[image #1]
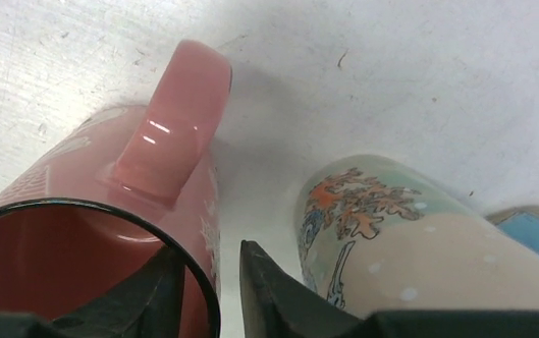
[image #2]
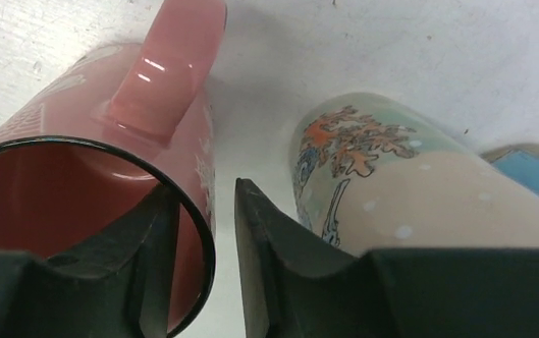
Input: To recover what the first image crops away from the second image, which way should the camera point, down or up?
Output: Down
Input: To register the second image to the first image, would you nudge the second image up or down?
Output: Down
